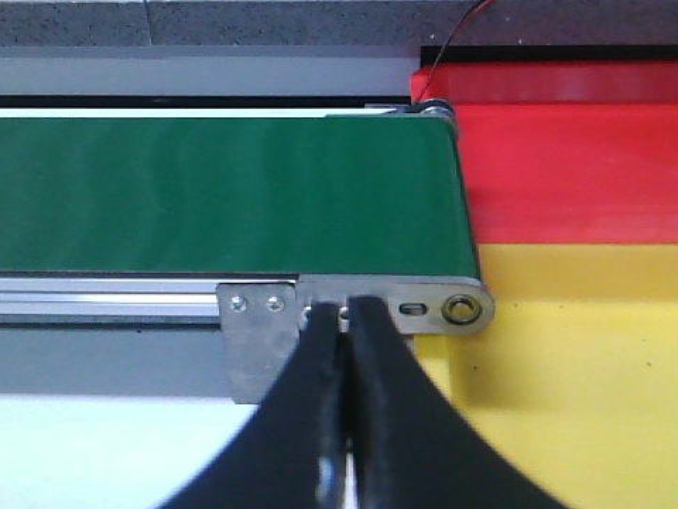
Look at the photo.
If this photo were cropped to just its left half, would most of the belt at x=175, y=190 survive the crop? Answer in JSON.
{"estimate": "yes"}
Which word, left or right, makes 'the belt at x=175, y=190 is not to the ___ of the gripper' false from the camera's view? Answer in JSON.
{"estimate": "left"}
